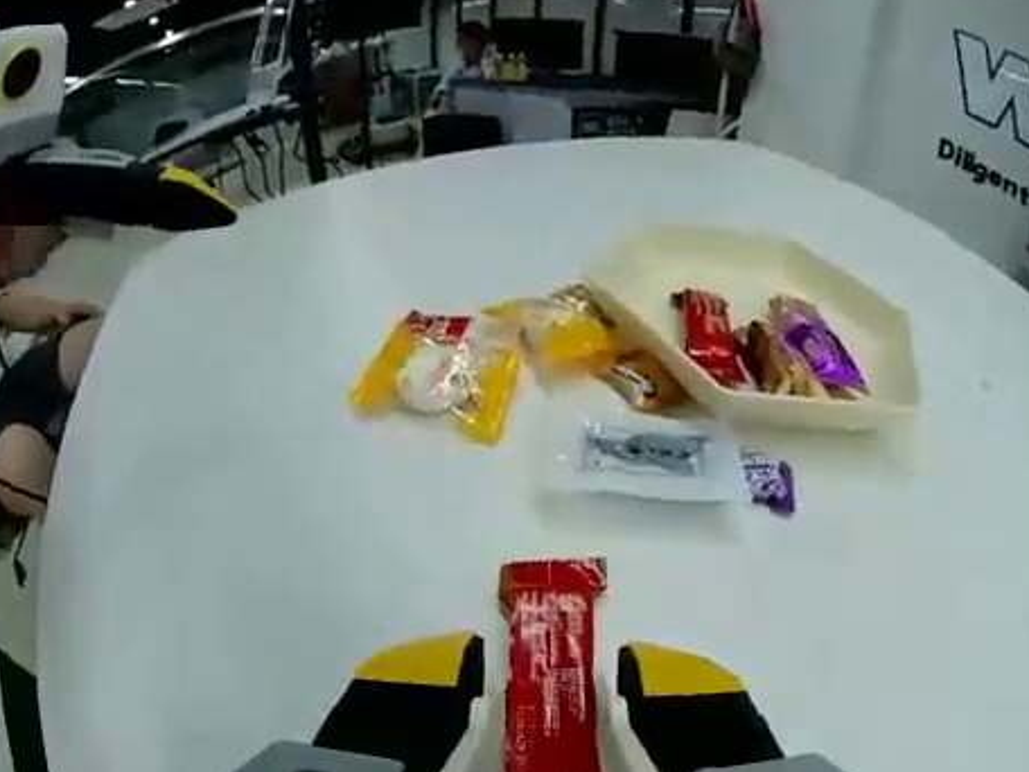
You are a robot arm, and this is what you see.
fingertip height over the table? about 1.0 inches
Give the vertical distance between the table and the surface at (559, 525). about 0.0 inches
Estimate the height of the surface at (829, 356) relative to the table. about 0.8 inches
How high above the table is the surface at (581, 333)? about 0.7 inches
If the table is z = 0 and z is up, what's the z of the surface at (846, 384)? about 0.6 inches
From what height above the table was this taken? about 6.1 inches
